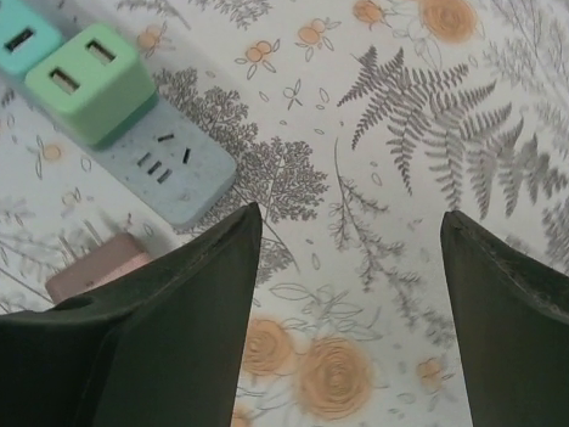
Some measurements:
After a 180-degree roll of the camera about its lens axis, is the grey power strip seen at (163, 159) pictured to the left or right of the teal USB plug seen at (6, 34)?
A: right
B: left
B
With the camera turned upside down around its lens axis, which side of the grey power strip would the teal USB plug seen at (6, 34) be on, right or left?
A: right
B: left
A
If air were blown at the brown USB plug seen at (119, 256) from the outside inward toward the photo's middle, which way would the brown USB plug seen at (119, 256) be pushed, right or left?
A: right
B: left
A
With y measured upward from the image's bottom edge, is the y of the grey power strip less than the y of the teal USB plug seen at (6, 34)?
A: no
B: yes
B
